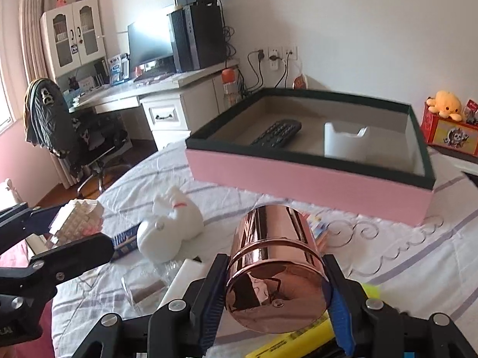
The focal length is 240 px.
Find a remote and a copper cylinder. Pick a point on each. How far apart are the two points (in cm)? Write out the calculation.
Remote: at (281, 131), depth ≈ 34.4 cm
Copper cylinder: at (278, 289), depth ≈ 8.9 cm
Gap across the image ≈ 13.9 cm
Depth gap = 34.4 − 8.9 = 25.5 cm
Total distance = √(gap across the image² + depth gap²) = √(13.9² + 25.5²) = 29.0 cm
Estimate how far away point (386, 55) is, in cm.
95.3
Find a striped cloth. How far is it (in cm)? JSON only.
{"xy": [454, 264], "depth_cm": 16.7}
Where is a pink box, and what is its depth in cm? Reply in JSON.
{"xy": [392, 185], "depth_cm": 19.7}
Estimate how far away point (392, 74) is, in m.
1.00
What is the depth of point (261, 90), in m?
0.42
